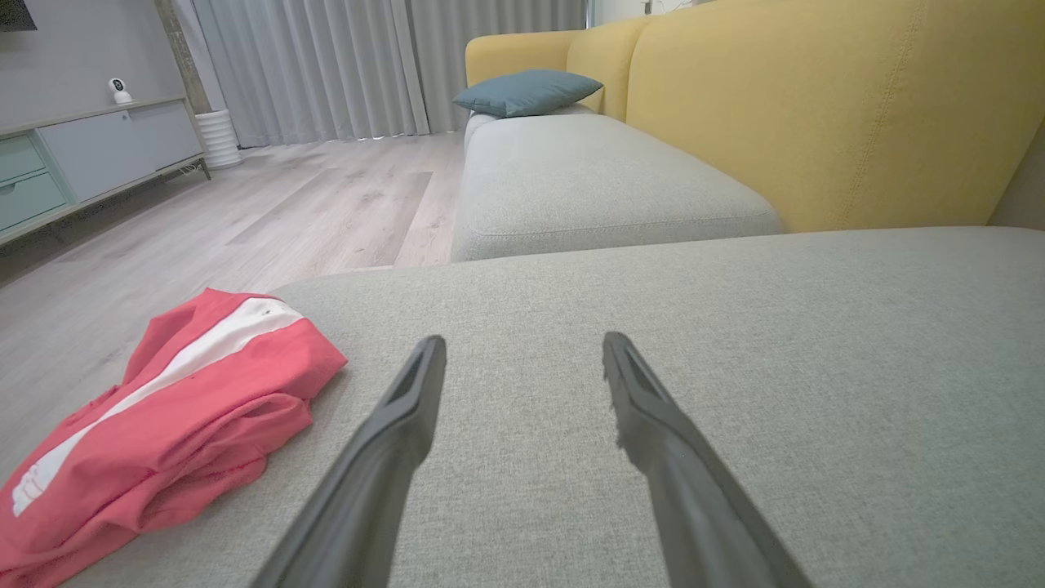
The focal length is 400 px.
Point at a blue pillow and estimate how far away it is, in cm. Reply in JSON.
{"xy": [526, 90], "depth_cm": 157.2}
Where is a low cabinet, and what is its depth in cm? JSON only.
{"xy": [81, 154], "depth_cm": 165.3}
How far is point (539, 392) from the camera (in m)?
0.268
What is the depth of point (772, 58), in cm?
70.5
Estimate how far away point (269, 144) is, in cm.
341.3
